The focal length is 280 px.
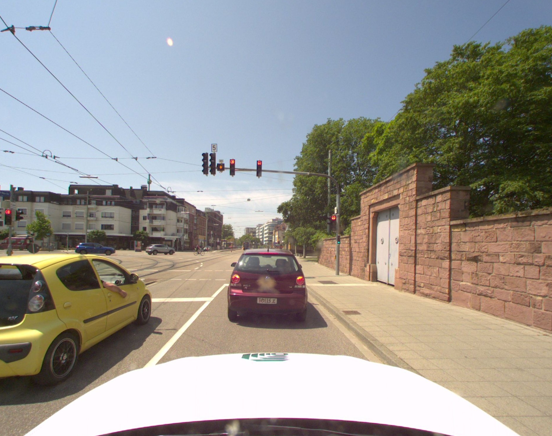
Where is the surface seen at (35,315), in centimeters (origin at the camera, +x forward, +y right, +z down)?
(281, -255, 102)

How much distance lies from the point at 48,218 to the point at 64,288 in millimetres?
74146

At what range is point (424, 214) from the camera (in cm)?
831

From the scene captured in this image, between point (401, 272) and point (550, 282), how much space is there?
4.72 meters

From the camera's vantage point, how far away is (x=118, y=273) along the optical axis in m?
5.15

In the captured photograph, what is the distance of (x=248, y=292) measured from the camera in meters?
5.41

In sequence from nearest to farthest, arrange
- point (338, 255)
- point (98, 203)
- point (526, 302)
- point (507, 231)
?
point (526, 302) < point (507, 231) < point (338, 255) < point (98, 203)

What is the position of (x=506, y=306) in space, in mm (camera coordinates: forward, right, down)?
(5480, 4325, 1653)

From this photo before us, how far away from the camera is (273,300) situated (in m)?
5.37

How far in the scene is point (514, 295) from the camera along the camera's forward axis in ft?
17.4

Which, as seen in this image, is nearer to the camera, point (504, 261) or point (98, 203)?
point (504, 261)

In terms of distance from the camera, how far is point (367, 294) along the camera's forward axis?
27.7ft

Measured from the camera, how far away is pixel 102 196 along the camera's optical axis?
64.3 metres

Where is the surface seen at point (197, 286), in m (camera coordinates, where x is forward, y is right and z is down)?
(10.29, -2.96, 2.51)

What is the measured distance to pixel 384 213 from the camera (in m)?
11.6

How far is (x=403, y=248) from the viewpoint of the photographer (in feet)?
30.6

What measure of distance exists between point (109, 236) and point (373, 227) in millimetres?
64759

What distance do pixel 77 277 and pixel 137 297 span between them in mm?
1298

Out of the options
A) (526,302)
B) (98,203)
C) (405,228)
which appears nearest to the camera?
(526,302)

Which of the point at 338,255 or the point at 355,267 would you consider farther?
the point at 338,255

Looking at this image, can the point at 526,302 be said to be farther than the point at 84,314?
Yes

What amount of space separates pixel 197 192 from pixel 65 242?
154 feet

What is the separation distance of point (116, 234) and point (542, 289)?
69.8m
